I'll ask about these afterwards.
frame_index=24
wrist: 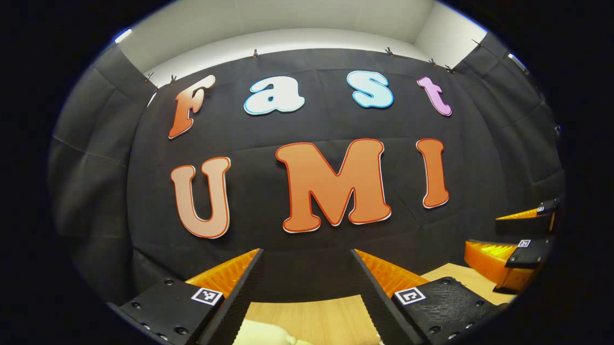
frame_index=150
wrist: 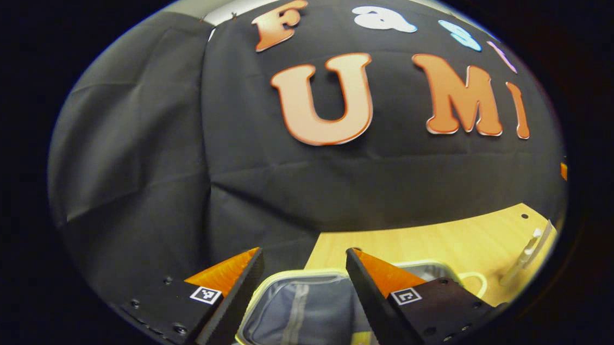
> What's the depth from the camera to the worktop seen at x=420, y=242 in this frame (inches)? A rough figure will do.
About 20 inches.
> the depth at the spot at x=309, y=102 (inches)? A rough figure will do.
Around 22 inches.
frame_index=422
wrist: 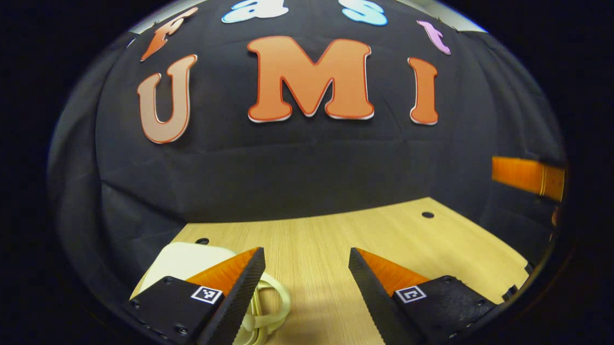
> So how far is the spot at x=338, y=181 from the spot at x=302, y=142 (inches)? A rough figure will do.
8 inches or so.
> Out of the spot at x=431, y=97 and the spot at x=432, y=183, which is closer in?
That's the spot at x=431, y=97.
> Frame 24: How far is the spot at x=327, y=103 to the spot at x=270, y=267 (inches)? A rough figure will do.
roughly 30 inches
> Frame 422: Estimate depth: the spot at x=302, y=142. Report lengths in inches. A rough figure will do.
Depth: 21 inches.
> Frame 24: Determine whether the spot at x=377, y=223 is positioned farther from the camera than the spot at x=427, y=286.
Yes
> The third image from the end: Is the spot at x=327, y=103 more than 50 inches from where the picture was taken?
No
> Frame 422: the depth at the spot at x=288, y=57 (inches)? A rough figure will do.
16 inches.
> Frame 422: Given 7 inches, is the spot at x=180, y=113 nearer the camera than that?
No
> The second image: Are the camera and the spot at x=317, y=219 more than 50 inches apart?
No
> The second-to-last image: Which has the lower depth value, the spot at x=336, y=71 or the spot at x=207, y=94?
The closer one is the spot at x=336, y=71.
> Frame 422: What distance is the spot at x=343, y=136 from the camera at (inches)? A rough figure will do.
Estimated at 22 inches.
